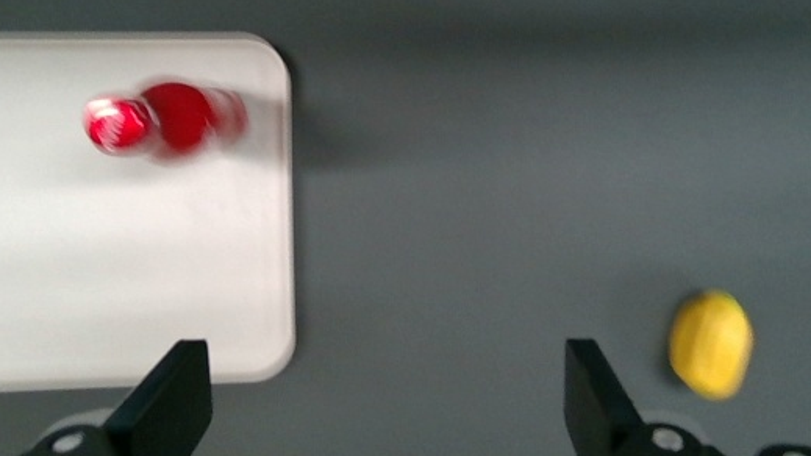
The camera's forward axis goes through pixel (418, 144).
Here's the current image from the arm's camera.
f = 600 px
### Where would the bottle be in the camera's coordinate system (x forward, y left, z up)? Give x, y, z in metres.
(0.321, 0.133, 0.013)

